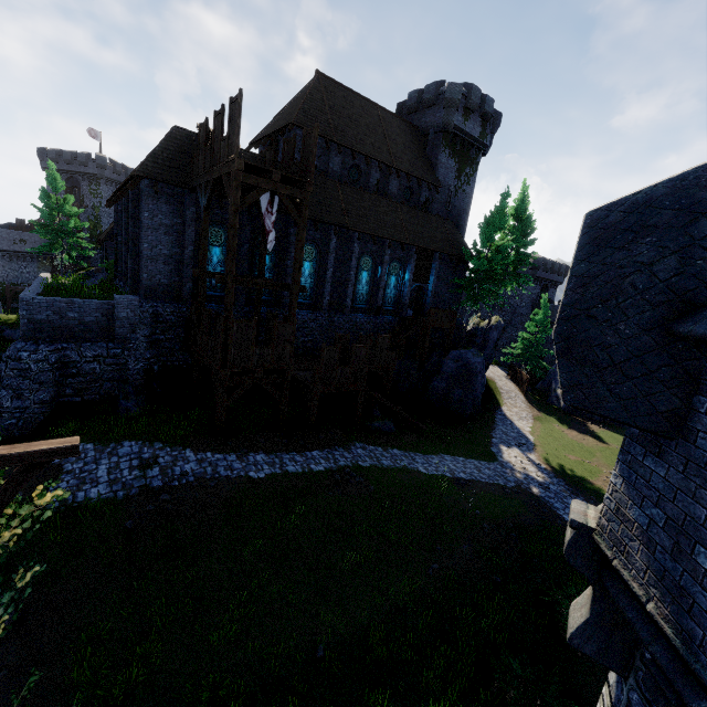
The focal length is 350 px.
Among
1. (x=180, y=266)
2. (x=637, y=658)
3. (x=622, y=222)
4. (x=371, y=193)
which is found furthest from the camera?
(x=371, y=193)

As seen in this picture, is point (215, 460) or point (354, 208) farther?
point (354, 208)

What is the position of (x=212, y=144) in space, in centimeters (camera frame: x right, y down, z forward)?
(-587, -873, 1473)

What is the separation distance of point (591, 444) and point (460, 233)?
21.7 metres

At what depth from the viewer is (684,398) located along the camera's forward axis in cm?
273

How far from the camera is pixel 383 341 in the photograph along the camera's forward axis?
2389 centimetres

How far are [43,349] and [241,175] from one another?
447 inches

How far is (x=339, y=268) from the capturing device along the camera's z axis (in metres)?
25.2

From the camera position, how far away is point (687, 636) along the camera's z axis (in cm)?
243

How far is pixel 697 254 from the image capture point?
266 cm

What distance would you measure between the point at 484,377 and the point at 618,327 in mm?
29330

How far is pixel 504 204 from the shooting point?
29.0 metres

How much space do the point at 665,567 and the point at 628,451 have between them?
949 millimetres

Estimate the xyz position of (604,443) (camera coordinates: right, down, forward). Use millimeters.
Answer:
(21139, 7573, 29734)

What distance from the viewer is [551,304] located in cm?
5341

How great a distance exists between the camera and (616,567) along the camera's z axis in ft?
10.3

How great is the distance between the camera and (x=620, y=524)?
3.23 metres

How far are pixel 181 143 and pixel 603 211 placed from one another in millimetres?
21362

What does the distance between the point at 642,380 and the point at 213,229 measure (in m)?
20.8

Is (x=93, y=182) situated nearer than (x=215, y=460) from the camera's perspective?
No

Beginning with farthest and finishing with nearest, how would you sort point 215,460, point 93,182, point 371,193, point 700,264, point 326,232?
point 93,182 > point 371,193 > point 326,232 > point 215,460 > point 700,264

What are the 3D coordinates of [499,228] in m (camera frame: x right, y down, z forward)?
(12.22, -10.47, 29.52)
